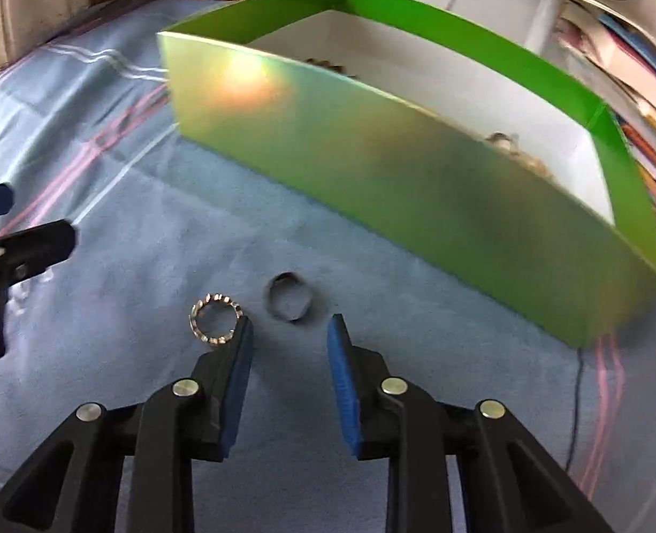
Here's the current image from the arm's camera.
**Tell me the distance between the point at (316, 423) and the green box at (402, 173).**
The actual distance between the point at (316, 423) and the green box at (402, 173) is close to 10.3 cm.

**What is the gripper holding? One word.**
Nothing

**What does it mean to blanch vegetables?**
Boil briefly, then chill quickly

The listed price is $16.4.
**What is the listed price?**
$16.4

**The green box at (402, 173) and the point at (123, 152): which one is nearer to the camera?**
Of the point at (123, 152) and the green box at (402, 173), the one nearer the lens is the green box at (402, 173).

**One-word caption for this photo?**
Rings

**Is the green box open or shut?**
The green box is open at the top.

**I need to know which of the point at (561, 198) and the point at (463, 378) is farther from the camera.**
For the point at (561, 198) versus the point at (463, 378), the deeper object is the point at (463, 378).

**What's the depth to the point at (236, 275)?**
The distance from the camera to the point at (236, 275) is 14.3 cm.

